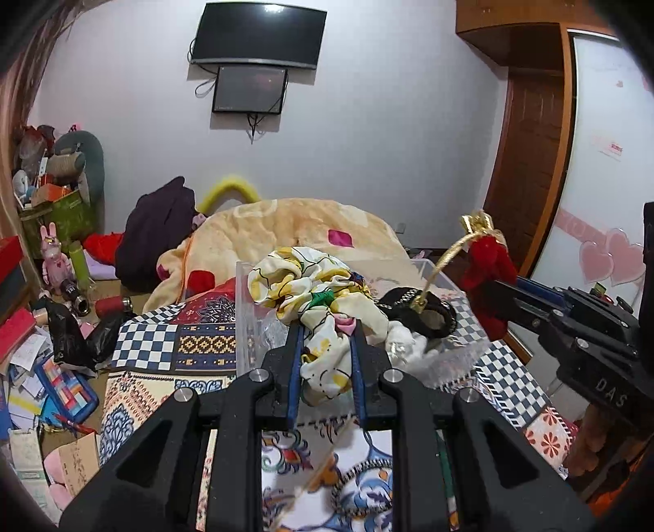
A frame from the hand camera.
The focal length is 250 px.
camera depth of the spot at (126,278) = 60.0 cm
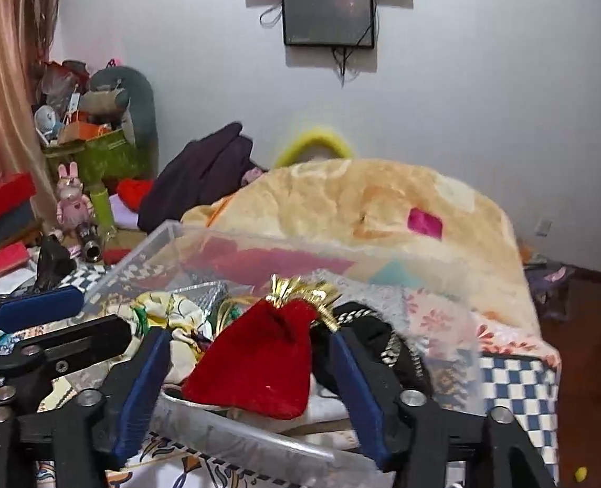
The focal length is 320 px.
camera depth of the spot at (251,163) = 99.1 cm
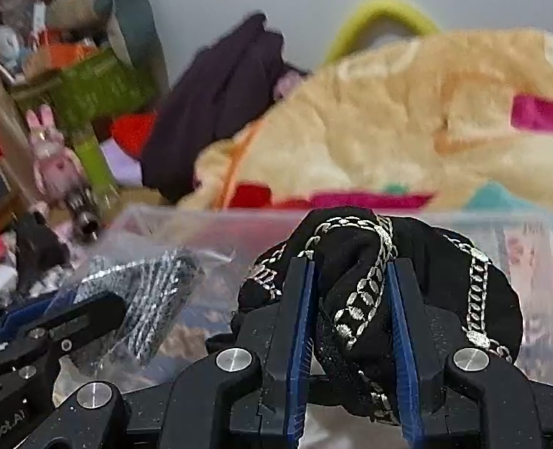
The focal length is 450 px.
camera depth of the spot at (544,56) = 59.4 cm
